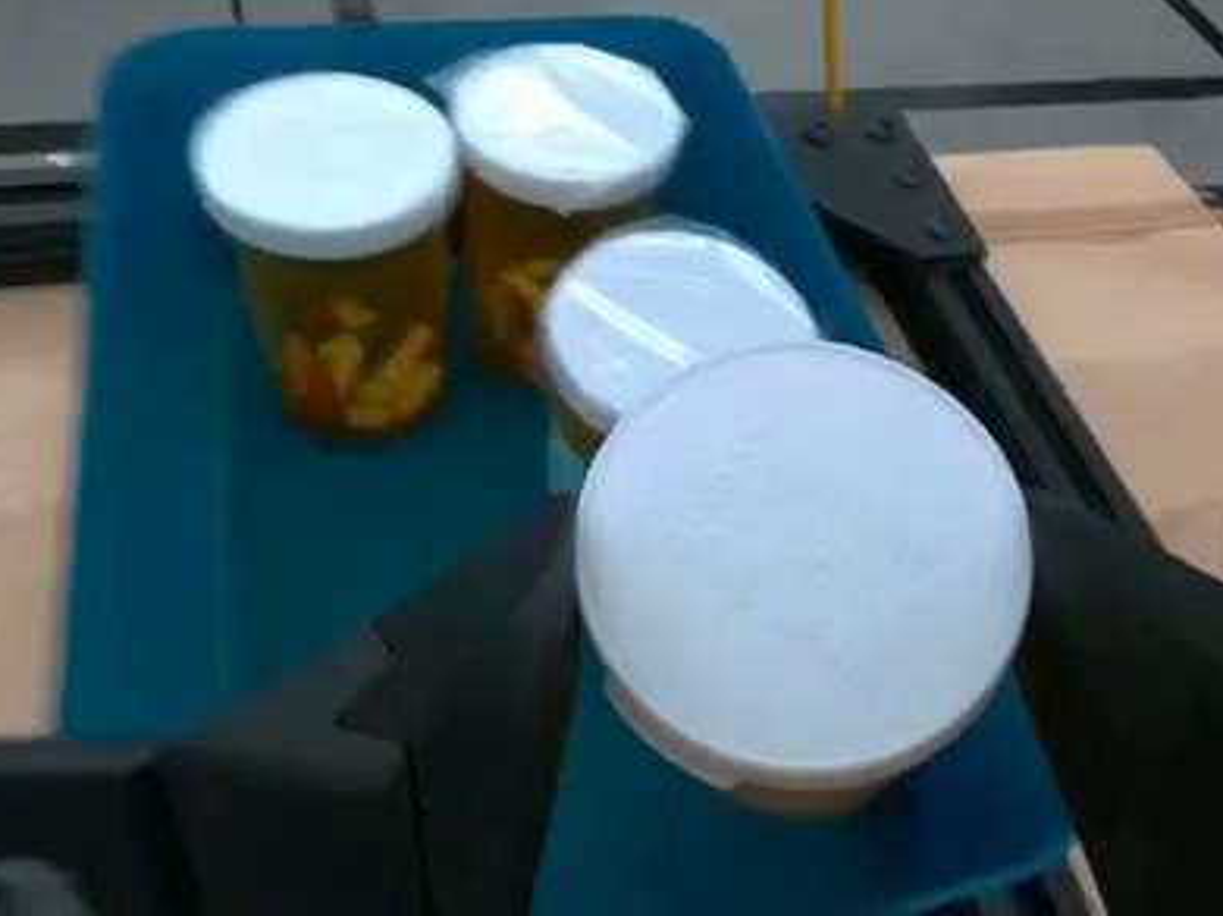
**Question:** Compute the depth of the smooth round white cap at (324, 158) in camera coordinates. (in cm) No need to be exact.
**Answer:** 18

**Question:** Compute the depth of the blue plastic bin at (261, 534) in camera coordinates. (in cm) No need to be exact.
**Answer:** 20

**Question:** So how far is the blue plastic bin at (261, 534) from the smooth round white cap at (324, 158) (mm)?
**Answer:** 76

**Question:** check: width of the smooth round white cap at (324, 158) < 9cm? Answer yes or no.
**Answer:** Yes.

